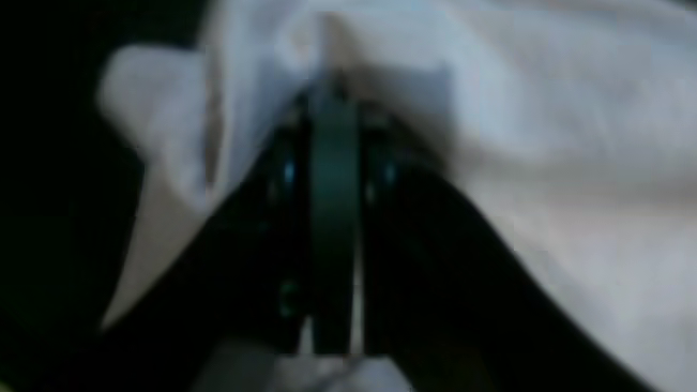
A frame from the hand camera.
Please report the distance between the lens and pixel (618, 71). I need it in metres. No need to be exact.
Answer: 0.14 m
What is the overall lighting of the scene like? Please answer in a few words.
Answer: Dim, with deep shadows.
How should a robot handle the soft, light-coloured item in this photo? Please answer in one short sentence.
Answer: It should pinch a raised fold gently and lift slowly to avoid snagging the material.
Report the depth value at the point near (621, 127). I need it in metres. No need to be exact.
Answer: 0.13 m
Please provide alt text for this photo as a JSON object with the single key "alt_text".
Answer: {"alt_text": "Blurry close-up of a dark gripper in front of crumpled, pale fabric, with a dark area at the left."}
